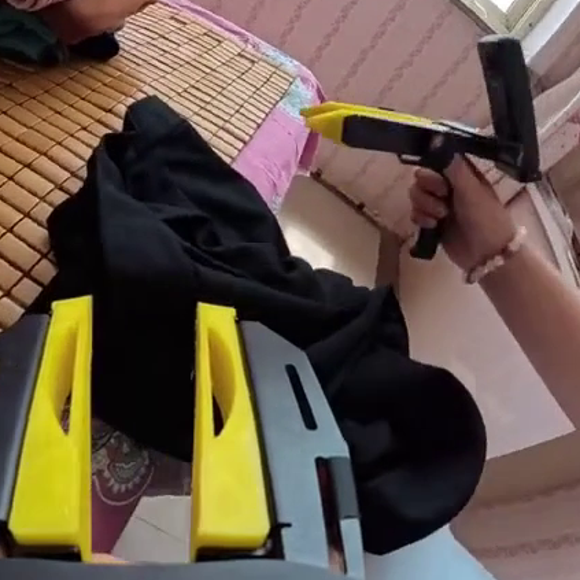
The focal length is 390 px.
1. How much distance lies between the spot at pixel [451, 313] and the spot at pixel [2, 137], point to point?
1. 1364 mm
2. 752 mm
1.
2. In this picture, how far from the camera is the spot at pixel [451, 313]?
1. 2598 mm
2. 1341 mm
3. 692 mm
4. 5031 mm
2.
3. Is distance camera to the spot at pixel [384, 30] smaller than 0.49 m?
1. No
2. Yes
1.
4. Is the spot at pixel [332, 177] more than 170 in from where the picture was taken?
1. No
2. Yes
1.
